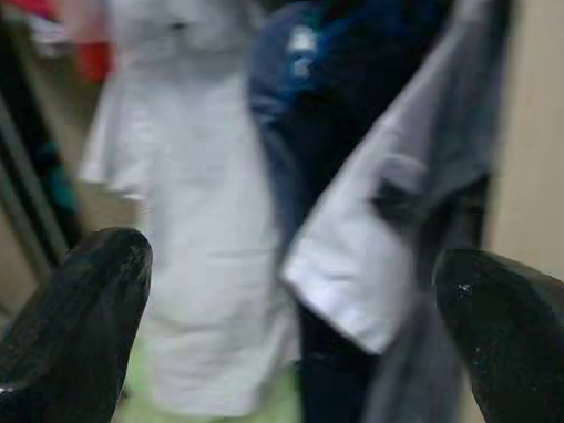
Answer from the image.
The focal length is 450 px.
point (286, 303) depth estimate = 562 mm
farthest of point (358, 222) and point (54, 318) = Point (358, 222)
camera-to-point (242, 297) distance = 558 mm
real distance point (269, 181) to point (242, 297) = 157 mm
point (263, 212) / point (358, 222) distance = 179 mm
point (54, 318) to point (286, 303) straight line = 511 mm
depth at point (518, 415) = 73 mm
